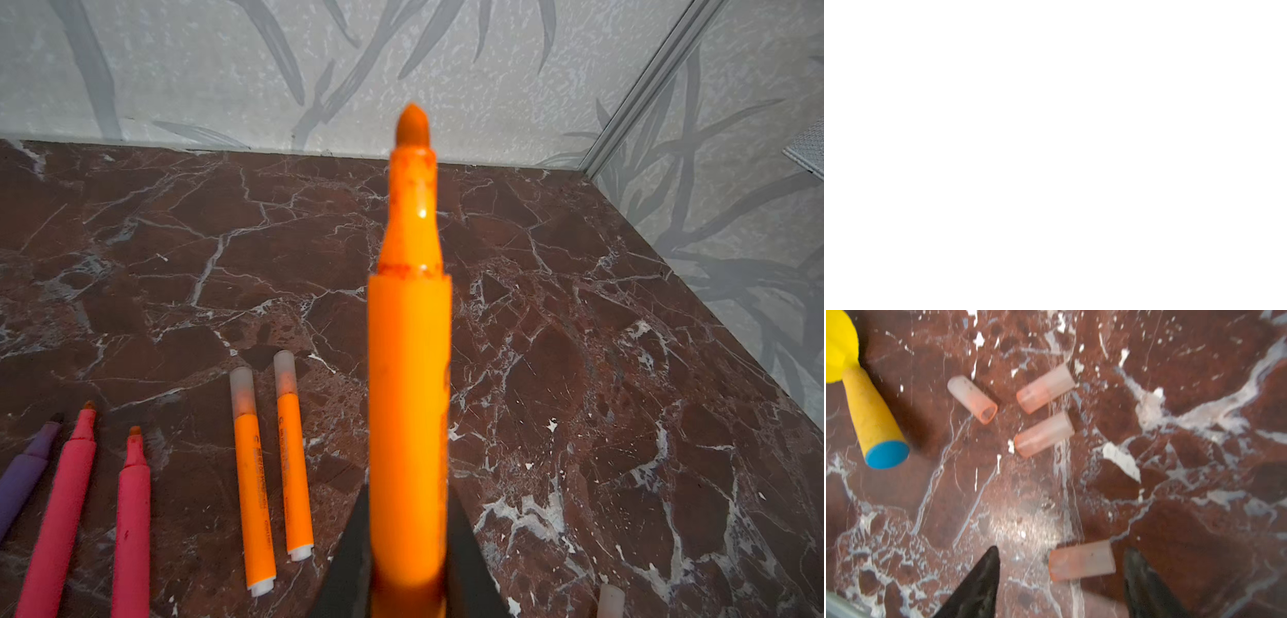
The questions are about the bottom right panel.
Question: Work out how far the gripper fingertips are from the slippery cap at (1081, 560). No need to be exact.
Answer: 3 cm

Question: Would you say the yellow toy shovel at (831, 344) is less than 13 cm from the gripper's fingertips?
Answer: no

